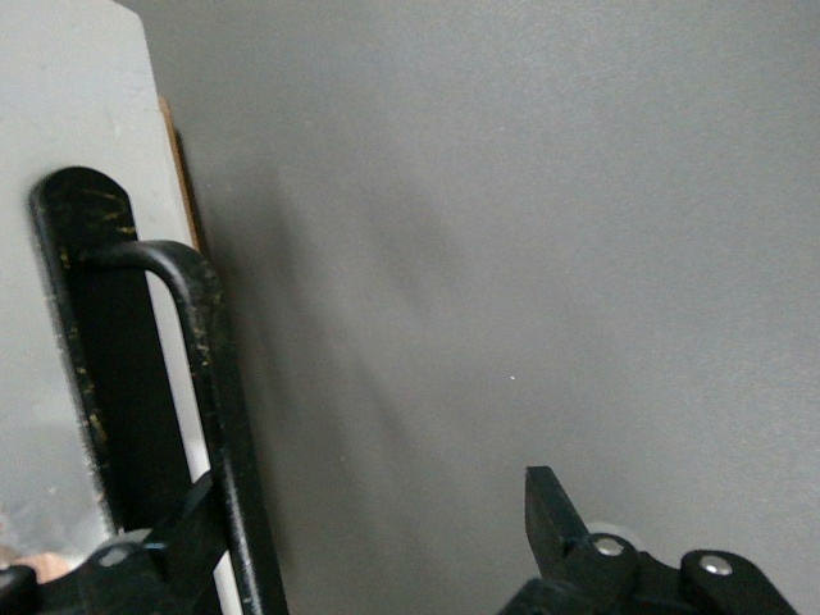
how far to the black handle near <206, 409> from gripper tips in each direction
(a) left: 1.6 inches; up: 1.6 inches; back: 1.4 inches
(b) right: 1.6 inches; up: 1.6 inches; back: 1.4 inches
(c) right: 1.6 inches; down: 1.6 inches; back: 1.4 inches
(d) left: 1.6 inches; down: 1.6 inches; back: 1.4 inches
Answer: (a)
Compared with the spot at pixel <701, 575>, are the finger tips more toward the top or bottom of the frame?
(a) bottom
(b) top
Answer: (b)
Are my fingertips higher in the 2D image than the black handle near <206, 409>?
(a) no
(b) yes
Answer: (a)
